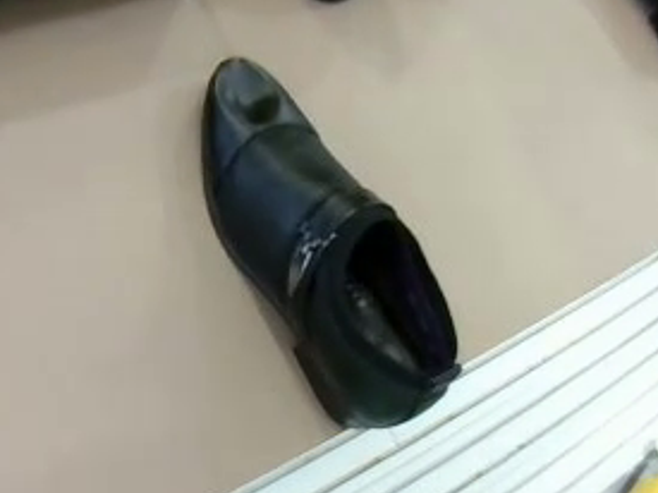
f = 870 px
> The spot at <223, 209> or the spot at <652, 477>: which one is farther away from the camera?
spot at <652, 477>
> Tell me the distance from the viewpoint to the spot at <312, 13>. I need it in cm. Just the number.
70
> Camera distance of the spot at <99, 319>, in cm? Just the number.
53
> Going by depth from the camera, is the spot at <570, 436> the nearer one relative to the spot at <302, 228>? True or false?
False
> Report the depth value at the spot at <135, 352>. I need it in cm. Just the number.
53
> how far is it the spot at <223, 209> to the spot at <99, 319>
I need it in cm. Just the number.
11
